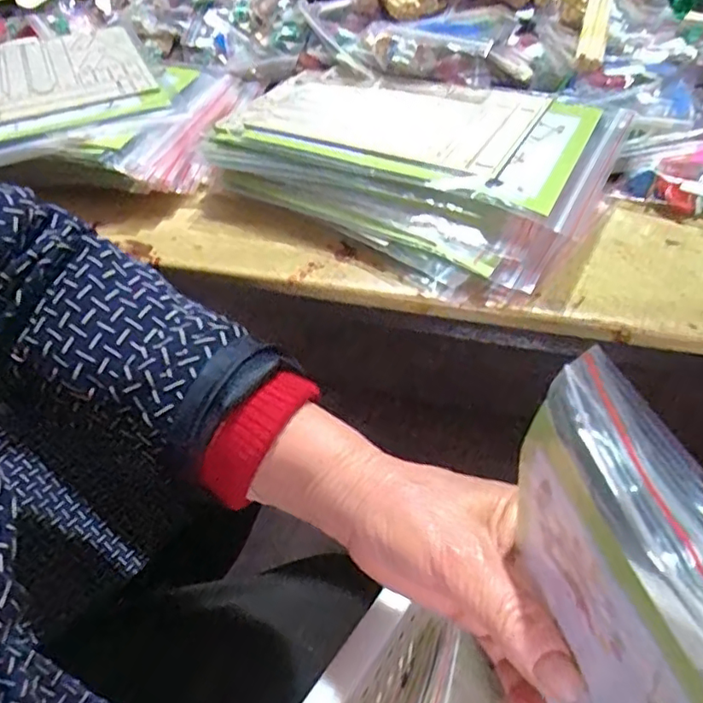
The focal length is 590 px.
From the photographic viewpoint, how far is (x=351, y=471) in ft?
0.882

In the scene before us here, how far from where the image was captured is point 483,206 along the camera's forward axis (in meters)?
0.344

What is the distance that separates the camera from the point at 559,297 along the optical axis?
351 mm

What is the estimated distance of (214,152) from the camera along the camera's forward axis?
1.356 feet

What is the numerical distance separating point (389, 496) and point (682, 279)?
23.2 cm

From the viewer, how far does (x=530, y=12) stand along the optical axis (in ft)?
1.645

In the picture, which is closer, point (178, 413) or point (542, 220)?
point (178, 413)

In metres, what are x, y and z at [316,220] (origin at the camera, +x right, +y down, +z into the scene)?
(-0.024, -0.088, 0.395)

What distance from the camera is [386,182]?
365 millimetres

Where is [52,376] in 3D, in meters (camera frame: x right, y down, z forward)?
(-0.149, 0.013, 0.292)

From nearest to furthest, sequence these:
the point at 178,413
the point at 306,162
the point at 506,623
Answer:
the point at 506,623 → the point at 178,413 → the point at 306,162

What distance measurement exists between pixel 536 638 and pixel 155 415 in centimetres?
19.0

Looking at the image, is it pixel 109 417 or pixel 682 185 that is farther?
pixel 682 185

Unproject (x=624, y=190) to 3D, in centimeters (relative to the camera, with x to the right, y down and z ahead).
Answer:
(19.4, -11.5, 41.8)

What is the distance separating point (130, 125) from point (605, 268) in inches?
13.08

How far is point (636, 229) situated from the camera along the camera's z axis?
0.396m

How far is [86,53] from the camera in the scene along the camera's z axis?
1.686 ft

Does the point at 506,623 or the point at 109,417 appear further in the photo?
the point at 109,417

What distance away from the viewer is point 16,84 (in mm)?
471

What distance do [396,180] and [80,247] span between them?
18.6cm

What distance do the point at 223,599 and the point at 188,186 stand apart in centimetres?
31.2

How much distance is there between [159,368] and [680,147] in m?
0.382

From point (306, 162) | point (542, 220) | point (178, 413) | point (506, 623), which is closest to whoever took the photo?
point (506, 623)
